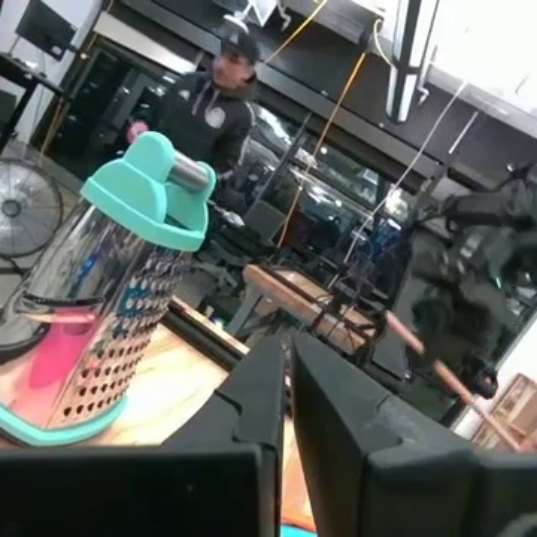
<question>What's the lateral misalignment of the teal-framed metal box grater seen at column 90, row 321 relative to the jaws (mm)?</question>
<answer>Left 129 mm.</answer>
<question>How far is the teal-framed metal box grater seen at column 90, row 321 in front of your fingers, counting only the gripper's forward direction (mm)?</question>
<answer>230 mm.</answer>
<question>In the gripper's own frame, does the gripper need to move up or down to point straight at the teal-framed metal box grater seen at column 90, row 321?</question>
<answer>Down.</answer>
